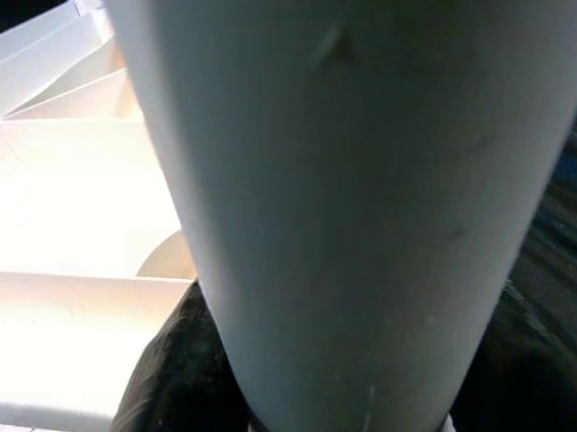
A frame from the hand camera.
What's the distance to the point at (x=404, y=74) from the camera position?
The point at (x=404, y=74) sits about 4 cm away.

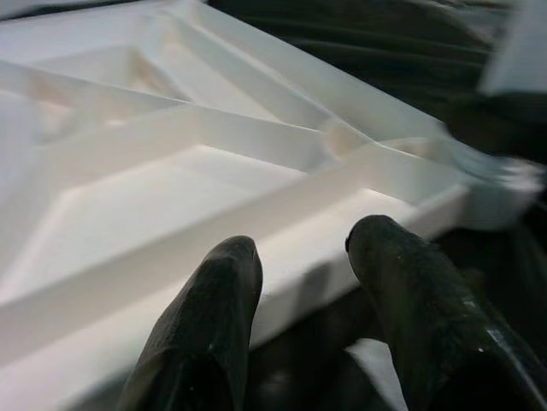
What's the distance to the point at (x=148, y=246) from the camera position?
The point at (x=148, y=246) sits about 11 cm away.

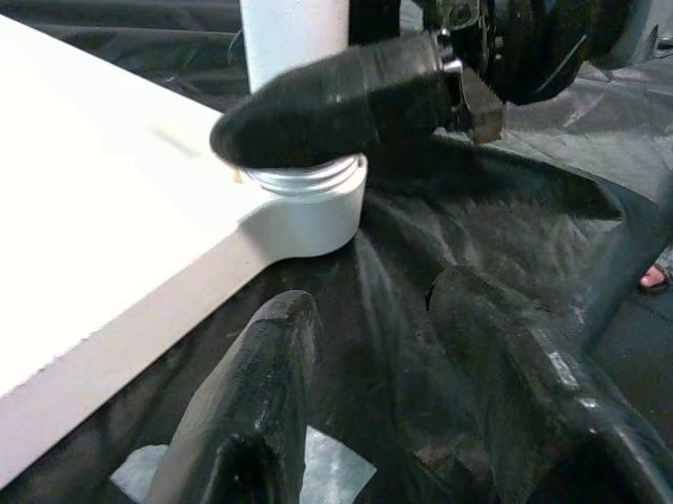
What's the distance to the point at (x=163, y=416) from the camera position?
The point at (x=163, y=416) sits about 12 cm away.

